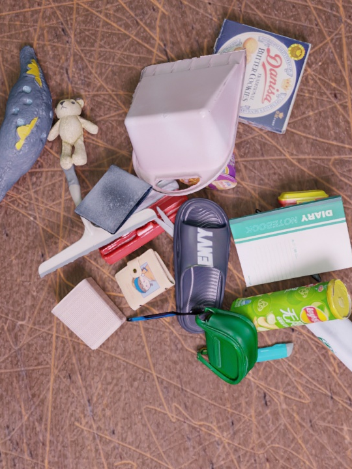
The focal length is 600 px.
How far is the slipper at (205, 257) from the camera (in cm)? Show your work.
Edge pixels: (202, 198), (202, 333)
True size across the view ≈ 25.2 cm
Size in pixels = 333 - 198 = 135 px
Distance from the camera = focal length × true size / size in pixels = 600 × 25.2 / 135 = 112.0 cm
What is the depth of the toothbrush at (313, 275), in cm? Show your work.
Edge pixels: (255, 210), (320, 281)
True size across the view ≈ 18.8 cm
Size in pixels = √((320 - 255)² + (281 - 210)²) = 96 px
Distance from the camera = focal length × true size / size in pixels = 600 × 18.8 / 96 = 117.5 cm
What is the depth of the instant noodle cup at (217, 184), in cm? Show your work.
Edge pixels: (179, 181), (234, 153)
True size across the view ≈ 11.8 cm
Size in pixels = √((234 - 179)² + (181 - 153)²) = 62 px
Distance from the camera = focal length × true size / size in pixels = 600 × 11.8 / 62 = 114.2 cm
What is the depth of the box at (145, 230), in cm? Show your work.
Edge pixels: (106, 262), (185, 195)
True size across the view ≈ 19.9 cm
Size in pixels = √((185 - 106)² + (262 - 195)²) = 104 px
Distance from the camera = focal length × true size / size in pixels = 600 × 19.9 / 104 = 114.8 cm
